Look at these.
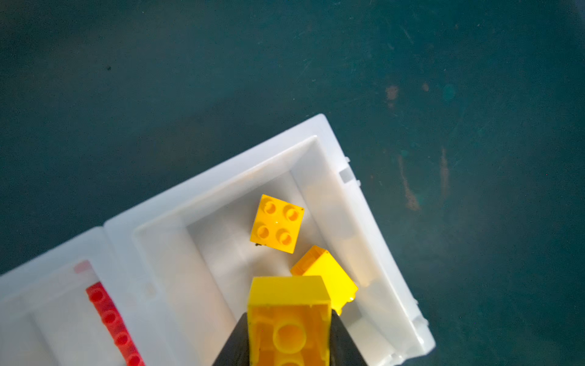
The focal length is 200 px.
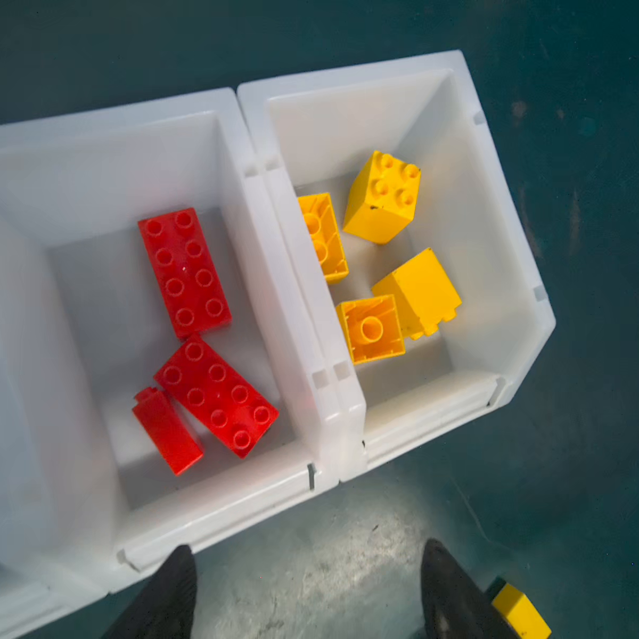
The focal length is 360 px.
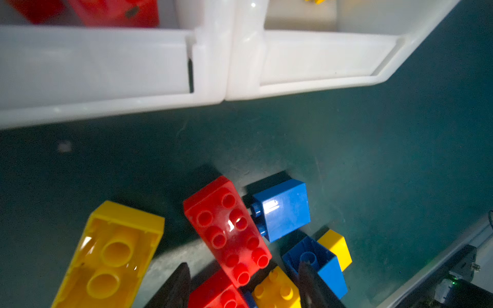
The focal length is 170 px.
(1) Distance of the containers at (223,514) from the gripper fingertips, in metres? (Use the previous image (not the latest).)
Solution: About 0.090 metres.
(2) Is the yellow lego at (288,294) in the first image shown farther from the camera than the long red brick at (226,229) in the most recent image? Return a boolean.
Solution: False
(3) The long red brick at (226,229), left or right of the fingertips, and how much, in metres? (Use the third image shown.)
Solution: Left: 0.010 metres.
